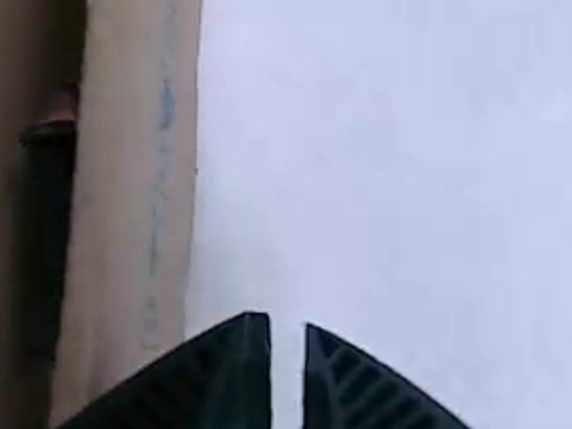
**Question:** Estimate the camera's range to the spot at pixel (392, 93). Answer in a sentence.
**Answer:** Its depth is about 0.184 metres.

**Question:** Camera-to-spot at pixel (332, 297) range? Tell me briefly.
**Answer:** Roughly 0.179 metres.

**Question:** I want to know how far the spot at pixel (564, 107) is from the camera. Tell me briefly.
**Answer:** About 0.181 metres from the camera.

**Question:** Say whether the spot at pixel (420, 425) is located less than 0.2 metres from the camera that shot this. True or false?
**Answer:** true

**Question:** Range to the spot at pixel (21, 241)? Tell me briefly.
**Answer:** About 0.185 metres.

**Question:** Find the distance between the spot at pixel (332, 297) and the spot at pixel (21, 241). Tell me briefly.
**Answer:** approx 0.064 metres

